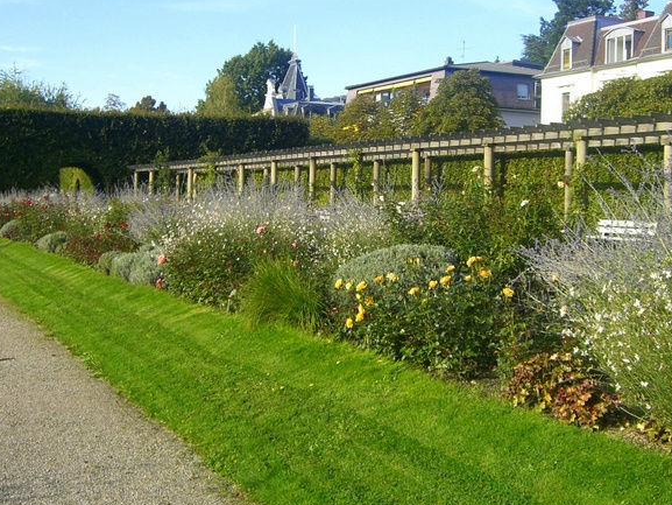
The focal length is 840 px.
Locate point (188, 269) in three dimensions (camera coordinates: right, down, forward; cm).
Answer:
(-186, 22, 1063)

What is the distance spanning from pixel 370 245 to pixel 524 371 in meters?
3.79

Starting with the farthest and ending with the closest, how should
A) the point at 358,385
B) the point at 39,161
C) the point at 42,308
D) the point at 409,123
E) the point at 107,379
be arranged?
1. the point at 409,123
2. the point at 39,161
3. the point at 42,308
4. the point at 107,379
5. the point at 358,385

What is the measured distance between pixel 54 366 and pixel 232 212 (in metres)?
3.77

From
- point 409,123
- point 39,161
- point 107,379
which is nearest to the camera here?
point 107,379

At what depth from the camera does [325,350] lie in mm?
7171

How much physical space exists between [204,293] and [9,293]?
4800 mm

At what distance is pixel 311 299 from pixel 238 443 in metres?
2.71

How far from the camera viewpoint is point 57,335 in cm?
967

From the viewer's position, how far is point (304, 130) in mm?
39354

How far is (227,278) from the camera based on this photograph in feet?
32.9

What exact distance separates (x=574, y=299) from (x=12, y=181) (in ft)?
102

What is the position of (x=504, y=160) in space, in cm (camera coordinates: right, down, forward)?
(278, -152, 1367)

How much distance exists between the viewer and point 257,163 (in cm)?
2272

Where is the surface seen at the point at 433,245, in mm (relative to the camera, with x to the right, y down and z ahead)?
(916, -66, 7807)

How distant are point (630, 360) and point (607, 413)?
1.68 ft

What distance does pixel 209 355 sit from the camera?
310 inches

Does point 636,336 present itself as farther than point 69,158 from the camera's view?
No

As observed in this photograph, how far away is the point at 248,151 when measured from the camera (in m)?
37.3

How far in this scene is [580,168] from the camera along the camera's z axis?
1055 centimetres

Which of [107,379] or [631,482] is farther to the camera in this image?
[107,379]

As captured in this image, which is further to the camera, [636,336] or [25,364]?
[25,364]

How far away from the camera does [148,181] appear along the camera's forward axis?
33.3 meters
